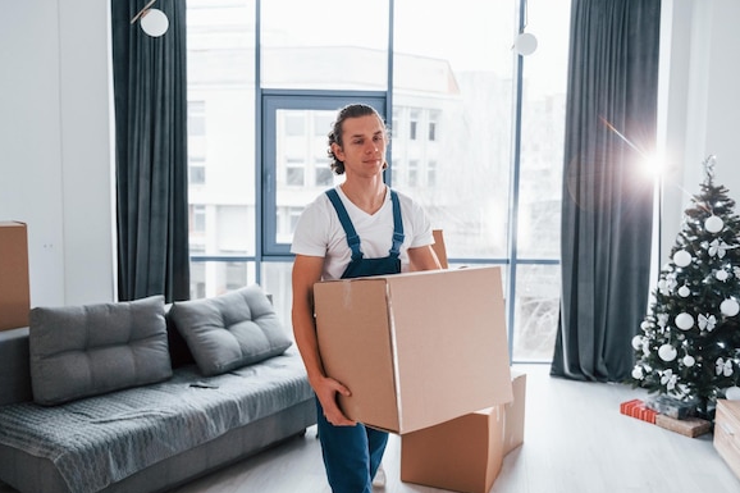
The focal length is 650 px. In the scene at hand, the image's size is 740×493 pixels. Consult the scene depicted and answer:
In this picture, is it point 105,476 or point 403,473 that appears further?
point 403,473

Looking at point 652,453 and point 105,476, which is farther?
point 652,453

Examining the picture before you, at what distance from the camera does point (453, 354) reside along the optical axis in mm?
1534

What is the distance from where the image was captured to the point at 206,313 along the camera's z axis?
3.49 metres

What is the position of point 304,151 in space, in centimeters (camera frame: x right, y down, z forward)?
(-51, -73, 502)

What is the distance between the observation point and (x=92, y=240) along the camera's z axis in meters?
4.65

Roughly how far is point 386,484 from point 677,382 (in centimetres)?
190

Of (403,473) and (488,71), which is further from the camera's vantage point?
(488,71)

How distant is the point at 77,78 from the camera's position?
452 centimetres

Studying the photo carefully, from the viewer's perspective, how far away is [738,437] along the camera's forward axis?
123 inches

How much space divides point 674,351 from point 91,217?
3.93 m

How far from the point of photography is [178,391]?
308 cm

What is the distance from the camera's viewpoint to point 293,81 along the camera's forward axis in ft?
16.4

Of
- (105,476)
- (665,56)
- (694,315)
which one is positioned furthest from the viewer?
(665,56)

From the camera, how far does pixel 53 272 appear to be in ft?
14.5

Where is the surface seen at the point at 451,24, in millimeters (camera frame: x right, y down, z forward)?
(615, -1677, 4946)

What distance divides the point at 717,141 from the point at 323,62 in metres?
2.79

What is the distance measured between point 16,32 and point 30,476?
274 cm

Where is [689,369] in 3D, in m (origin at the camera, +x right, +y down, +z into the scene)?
(1.82, 0.70, 3.72)

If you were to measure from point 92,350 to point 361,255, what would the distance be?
182cm

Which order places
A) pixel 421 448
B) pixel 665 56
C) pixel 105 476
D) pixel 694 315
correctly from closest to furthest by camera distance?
1. pixel 105 476
2. pixel 421 448
3. pixel 694 315
4. pixel 665 56

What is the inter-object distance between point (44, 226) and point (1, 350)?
171 centimetres

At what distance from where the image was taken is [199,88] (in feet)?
16.5
